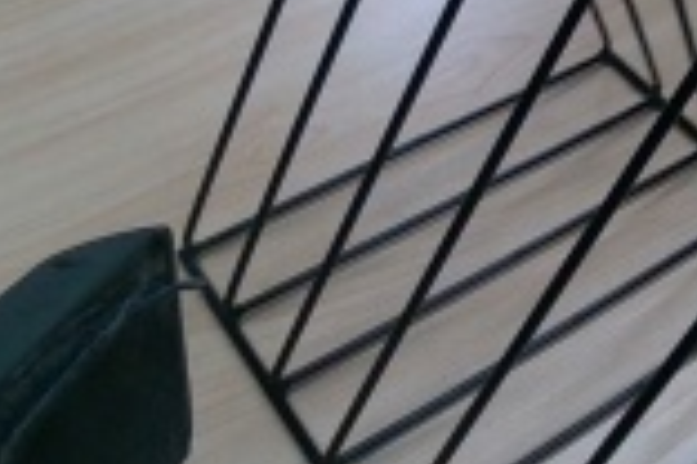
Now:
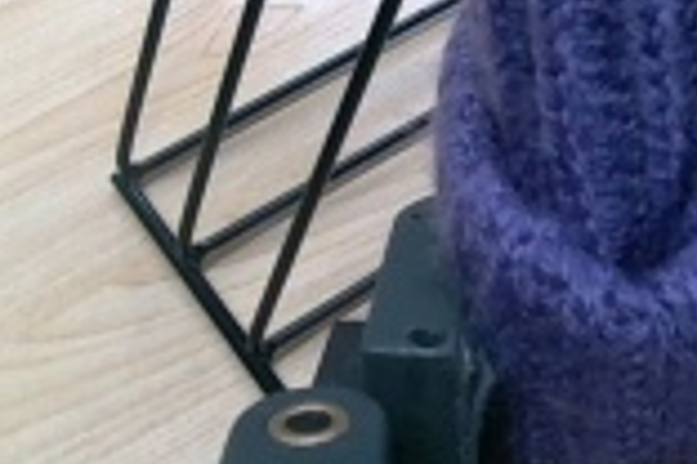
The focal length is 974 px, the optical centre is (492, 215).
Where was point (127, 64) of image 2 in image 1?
[193, 166]
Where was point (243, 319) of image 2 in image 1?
[267, 361]
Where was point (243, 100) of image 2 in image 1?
[282, 197]
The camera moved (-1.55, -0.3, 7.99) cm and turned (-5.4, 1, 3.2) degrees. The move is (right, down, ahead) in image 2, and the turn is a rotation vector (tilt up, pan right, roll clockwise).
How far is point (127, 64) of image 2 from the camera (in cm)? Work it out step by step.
Match in image 1: (193, 166)
Lens distortion: small
Without the rotation = (193, 166) rotated by (5.4, -1, -3.2) degrees = (167, 90)
Parallax in x = 167 - 127 = 40 px
Pixels from centre = 167 - 492 = -325 px
Depth = (focal length · move right - pixels from centre · move ahead) / parallax = (974 · (-1.55) - (-325) · 7.99) / 40 = (-1509.7 - (-2596.75)) / 40 = 1087.05 / 40 = 27.2 cm
